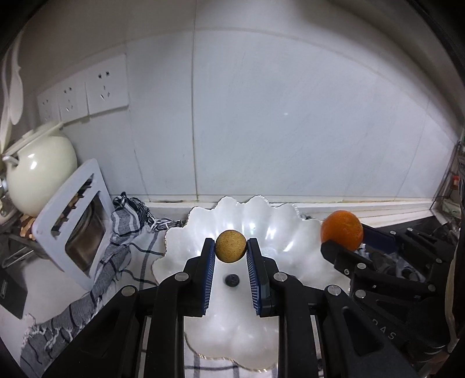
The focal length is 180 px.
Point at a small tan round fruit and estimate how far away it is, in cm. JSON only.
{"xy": [231, 246], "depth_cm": 11.3}
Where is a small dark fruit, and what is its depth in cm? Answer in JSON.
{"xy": [232, 281], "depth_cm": 25.6}
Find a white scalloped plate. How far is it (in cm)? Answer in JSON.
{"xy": [270, 233], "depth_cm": 33.5}
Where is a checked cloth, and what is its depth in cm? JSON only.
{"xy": [116, 256], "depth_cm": 26.2}
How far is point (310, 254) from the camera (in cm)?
29.0
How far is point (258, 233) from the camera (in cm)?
33.5
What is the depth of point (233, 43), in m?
0.187
